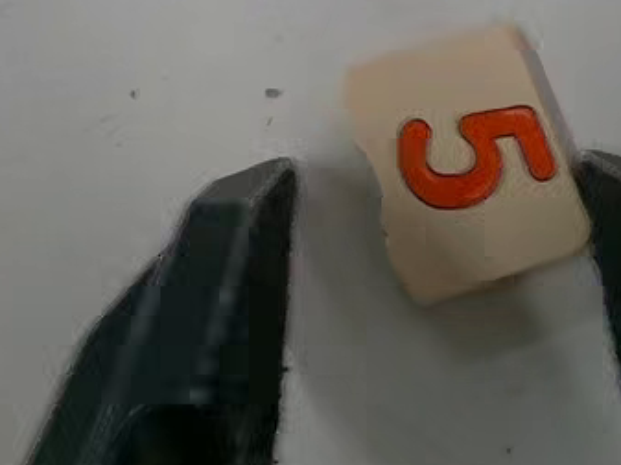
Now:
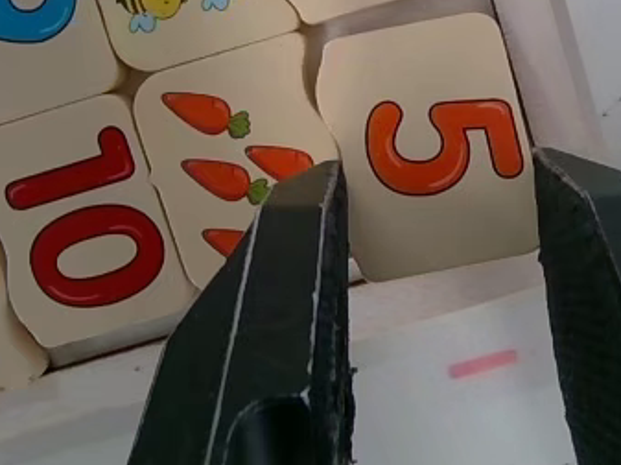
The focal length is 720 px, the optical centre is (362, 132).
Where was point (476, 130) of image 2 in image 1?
moved
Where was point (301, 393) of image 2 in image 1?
on the gripper
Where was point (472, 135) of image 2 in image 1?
moved
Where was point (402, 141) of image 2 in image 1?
moved
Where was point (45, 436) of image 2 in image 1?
out of view
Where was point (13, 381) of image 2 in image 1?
out of view
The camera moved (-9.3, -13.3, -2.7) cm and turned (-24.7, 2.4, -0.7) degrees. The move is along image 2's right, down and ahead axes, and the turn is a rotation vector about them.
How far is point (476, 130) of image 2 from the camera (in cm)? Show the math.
Match in image 1: it moved, so can't triangulate
Depth by eye ≈ 9.9 cm
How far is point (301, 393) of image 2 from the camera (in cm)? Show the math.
Match in image 1: it moves with the camera, so can't triangulate
Depth by eye ≈ 6.0 cm
